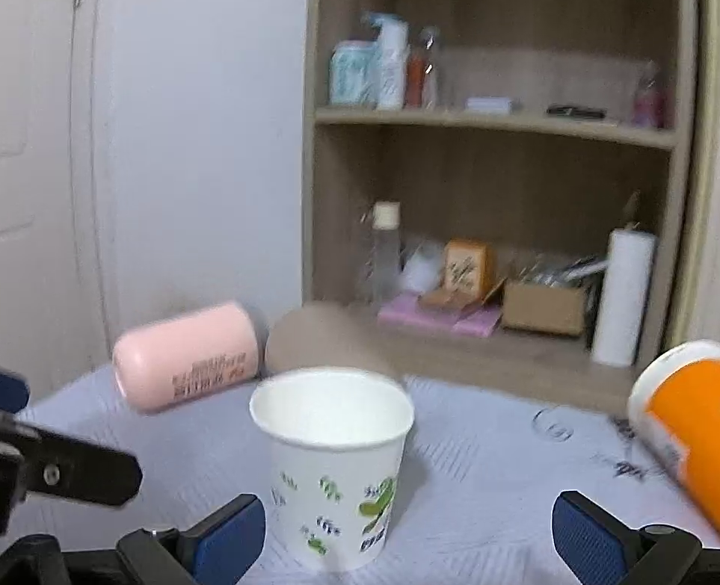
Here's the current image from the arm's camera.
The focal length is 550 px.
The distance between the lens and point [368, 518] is 23 centimetres.
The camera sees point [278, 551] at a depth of 25 centimetres.
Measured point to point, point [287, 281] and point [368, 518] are 104 centimetres apart.
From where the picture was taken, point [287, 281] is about 126 centimetres away.
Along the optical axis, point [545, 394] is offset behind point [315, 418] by 39 centimetres.
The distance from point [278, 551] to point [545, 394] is 48 centimetres.
